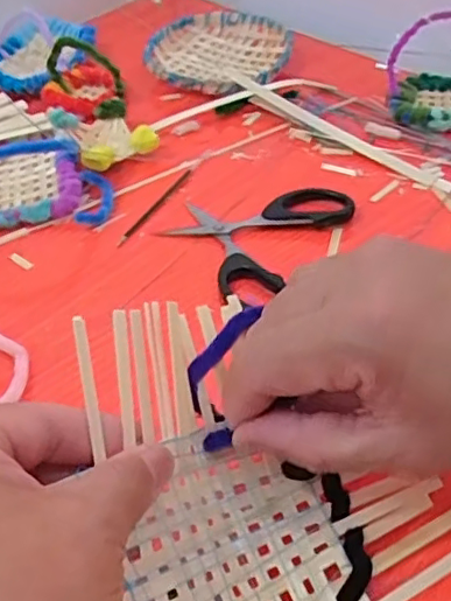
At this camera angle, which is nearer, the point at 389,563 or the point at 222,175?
the point at 389,563

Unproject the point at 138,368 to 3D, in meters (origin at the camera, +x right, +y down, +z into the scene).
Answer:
(-0.030, 0.023, 0.230)

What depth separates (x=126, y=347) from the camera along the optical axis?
22.7 centimetres

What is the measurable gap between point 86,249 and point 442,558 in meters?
0.246

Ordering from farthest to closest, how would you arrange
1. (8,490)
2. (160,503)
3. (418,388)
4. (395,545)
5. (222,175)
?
(222,175)
(395,545)
(160,503)
(418,388)
(8,490)

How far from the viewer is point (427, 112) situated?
1.500 ft

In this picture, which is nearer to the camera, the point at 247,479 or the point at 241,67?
the point at 247,479

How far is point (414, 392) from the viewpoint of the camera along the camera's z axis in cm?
19.9

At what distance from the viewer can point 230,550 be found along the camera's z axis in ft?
0.784

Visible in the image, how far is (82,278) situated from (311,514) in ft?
0.616

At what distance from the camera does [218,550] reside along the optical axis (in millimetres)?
237

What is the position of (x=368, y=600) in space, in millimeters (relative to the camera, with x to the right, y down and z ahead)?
(51, 107, 241)

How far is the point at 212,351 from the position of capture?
0.821 feet

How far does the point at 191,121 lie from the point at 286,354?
30.1cm

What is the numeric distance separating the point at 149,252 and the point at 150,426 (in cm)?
17.3

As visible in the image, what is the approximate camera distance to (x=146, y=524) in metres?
0.223

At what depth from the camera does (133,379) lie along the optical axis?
22.9 cm

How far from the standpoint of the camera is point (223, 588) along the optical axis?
0.756ft

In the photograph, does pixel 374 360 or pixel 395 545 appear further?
pixel 395 545

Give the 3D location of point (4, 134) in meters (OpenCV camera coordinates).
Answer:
(-0.147, -0.110, 0.446)

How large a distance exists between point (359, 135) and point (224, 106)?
9.6 centimetres

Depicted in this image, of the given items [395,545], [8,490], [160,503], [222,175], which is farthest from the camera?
[222,175]

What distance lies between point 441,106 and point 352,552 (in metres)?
0.322
